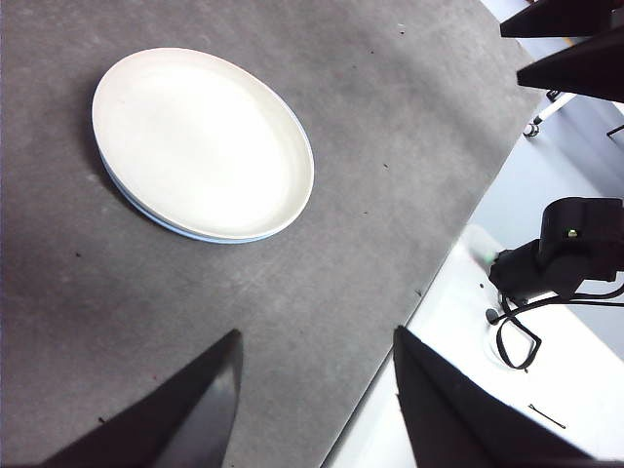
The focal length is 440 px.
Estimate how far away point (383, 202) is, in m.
0.514
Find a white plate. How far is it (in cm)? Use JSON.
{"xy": [205, 148], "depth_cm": 42.4}
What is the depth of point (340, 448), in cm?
37.5
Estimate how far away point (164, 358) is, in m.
0.337
